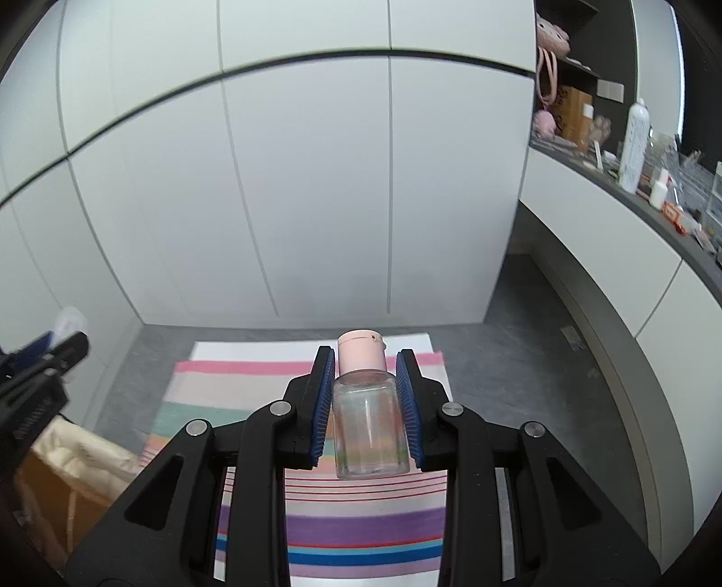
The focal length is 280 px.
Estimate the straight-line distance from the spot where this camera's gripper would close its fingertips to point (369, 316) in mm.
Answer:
1011

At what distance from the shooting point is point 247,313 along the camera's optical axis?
1137mm

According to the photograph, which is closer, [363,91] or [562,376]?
[363,91]

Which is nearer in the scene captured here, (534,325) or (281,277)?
(281,277)

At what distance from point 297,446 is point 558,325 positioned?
1.448m

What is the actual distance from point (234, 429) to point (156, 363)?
1385 millimetres

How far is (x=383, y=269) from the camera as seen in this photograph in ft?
3.233

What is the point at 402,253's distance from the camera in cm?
94.4

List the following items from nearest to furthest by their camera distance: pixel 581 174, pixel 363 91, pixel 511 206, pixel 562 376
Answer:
pixel 581 174, pixel 363 91, pixel 511 206, pixel 562 376

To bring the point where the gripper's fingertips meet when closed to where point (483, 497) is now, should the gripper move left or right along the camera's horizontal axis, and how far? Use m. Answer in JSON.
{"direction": "right", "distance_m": 0.025}

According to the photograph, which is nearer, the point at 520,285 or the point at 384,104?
the point at 384,104

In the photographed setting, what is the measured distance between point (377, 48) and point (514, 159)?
518 millimetres

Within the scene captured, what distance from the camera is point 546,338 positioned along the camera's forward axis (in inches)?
41.99

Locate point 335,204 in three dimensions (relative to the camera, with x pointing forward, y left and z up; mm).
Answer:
(825, 79, 248)

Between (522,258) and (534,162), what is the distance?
102.4 cm

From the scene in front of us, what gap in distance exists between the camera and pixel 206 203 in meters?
0.802

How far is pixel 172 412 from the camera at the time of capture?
0.427m

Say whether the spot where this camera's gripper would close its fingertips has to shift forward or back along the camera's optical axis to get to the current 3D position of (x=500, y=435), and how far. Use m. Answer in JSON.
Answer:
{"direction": "back", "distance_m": 0.064}

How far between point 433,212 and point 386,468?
84.2 cm

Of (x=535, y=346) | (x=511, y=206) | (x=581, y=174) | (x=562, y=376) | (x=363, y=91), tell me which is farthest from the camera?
(x=535, y=346)

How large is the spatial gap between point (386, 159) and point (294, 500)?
32.25 inches

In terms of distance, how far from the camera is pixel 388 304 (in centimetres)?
109.4

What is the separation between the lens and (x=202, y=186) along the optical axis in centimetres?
76.2

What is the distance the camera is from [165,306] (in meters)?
1.120

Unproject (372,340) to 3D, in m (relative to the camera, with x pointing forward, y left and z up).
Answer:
(0.115, -0.005, -0.023)

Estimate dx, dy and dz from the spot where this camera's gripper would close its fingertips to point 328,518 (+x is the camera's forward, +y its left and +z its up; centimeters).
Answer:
(17.6, 5.1, -31.1)

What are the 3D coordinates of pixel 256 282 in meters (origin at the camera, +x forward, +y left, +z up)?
(1.023, 0.409, 0.012)
